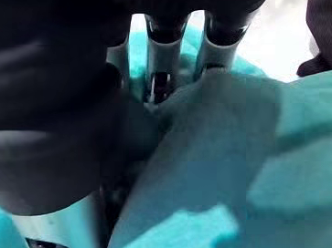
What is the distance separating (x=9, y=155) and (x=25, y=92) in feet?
0.047

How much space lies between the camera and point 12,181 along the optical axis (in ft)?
0.194

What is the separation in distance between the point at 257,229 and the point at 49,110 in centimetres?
6.1

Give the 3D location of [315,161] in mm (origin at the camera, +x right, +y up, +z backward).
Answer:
(40, -11, -82)

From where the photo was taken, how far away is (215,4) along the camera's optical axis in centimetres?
8.2

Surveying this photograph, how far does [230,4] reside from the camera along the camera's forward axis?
0.084 meters

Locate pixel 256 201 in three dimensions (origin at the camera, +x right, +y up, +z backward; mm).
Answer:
(25, -21, -79)

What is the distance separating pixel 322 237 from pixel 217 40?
0.252 feet

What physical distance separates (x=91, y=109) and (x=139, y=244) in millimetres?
38

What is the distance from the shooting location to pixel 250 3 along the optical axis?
0.085 metres

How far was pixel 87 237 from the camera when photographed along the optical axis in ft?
0.220

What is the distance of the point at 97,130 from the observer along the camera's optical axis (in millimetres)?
62

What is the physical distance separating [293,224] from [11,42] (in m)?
0.077

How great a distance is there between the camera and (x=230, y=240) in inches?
2.91

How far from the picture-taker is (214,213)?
0.076m

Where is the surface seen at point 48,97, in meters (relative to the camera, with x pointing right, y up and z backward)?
(-0.023, 0.005, -0.052)

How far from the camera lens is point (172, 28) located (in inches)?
4.37
